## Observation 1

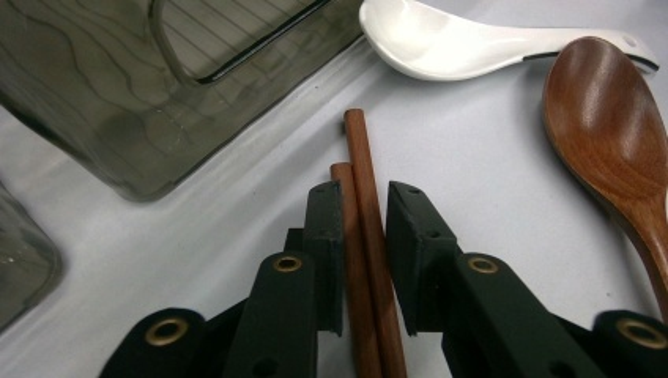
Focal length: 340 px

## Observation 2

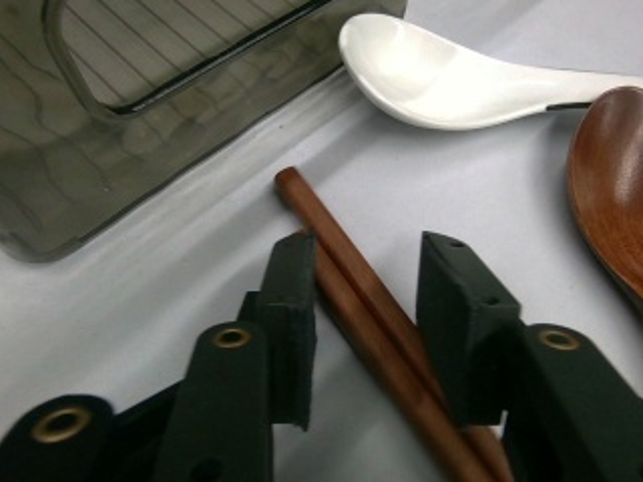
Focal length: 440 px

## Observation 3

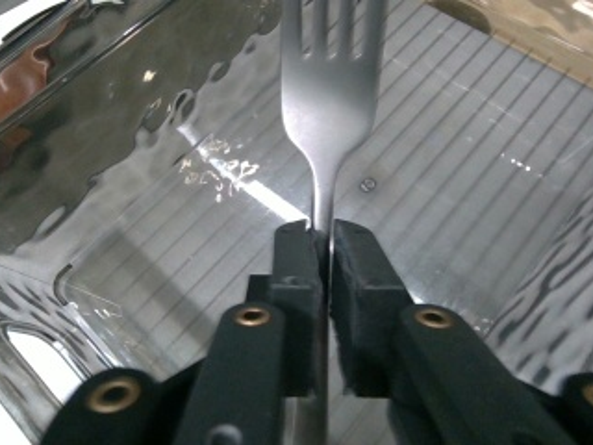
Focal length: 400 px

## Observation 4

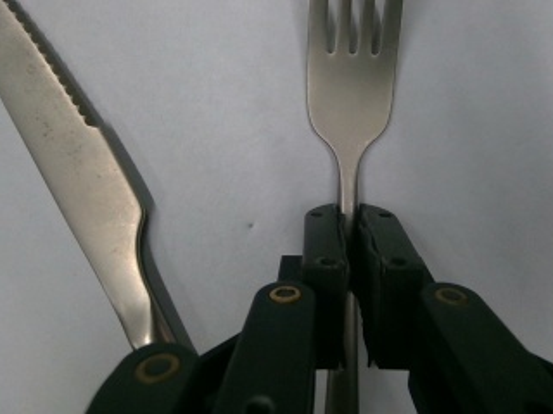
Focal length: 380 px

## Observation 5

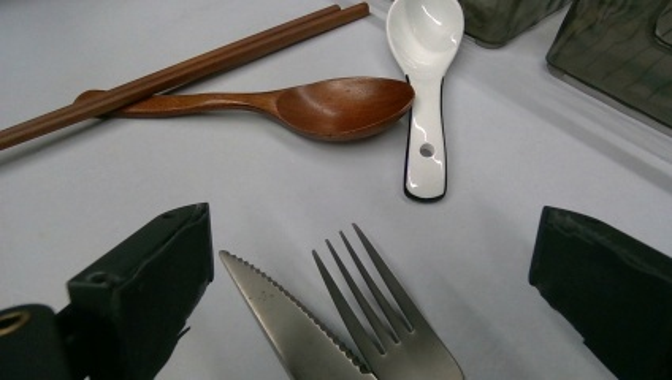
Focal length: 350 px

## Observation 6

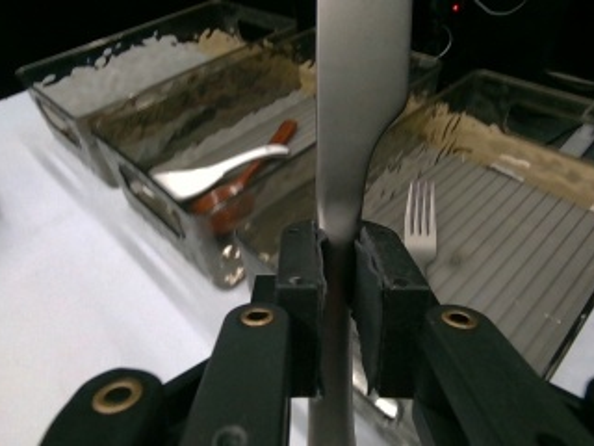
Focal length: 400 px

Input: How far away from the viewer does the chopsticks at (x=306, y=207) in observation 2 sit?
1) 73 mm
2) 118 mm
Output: 2
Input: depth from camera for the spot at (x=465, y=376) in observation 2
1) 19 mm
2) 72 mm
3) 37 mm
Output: 2
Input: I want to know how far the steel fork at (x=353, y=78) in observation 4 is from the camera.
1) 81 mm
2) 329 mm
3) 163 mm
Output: 1
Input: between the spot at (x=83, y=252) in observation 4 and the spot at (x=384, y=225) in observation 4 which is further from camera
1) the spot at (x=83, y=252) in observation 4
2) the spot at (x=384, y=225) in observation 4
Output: 1
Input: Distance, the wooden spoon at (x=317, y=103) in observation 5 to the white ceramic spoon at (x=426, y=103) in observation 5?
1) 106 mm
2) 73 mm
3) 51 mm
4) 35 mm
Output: 3
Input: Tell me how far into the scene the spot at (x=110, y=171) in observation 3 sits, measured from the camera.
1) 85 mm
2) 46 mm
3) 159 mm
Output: 3
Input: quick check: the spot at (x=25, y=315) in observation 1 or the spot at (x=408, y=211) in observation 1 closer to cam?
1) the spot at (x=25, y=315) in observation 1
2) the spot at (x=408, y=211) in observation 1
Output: 2
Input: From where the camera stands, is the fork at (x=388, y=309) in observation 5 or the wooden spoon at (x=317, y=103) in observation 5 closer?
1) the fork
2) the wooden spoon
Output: 1
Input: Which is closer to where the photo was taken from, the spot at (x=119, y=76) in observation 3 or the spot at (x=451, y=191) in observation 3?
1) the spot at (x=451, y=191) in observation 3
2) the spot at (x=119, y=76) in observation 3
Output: 2
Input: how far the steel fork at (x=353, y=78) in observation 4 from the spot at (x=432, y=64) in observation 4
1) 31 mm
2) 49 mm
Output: 1
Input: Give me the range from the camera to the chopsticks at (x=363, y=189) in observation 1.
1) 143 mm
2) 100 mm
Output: 2
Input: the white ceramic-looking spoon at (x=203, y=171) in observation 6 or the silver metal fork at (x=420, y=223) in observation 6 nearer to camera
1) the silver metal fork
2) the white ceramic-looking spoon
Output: 1
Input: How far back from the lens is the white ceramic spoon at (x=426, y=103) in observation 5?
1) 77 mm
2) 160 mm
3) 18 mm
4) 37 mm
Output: 2
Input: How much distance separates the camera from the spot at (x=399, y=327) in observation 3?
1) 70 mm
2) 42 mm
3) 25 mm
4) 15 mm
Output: 1
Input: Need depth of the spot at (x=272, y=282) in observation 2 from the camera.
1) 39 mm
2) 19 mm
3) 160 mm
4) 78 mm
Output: 4
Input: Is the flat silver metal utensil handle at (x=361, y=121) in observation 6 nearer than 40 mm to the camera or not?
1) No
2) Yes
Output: 1
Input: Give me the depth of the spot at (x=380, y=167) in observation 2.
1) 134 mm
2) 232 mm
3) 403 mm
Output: 1
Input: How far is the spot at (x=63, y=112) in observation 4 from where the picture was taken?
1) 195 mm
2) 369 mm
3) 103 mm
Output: 3
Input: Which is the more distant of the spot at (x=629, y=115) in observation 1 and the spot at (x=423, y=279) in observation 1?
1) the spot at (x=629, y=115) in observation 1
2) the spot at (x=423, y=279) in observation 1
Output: 1
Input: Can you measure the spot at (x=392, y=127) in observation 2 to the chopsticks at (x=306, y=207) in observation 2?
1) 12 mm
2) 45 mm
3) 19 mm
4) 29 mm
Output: 2
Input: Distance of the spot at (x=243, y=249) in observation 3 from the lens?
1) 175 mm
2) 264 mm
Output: 1
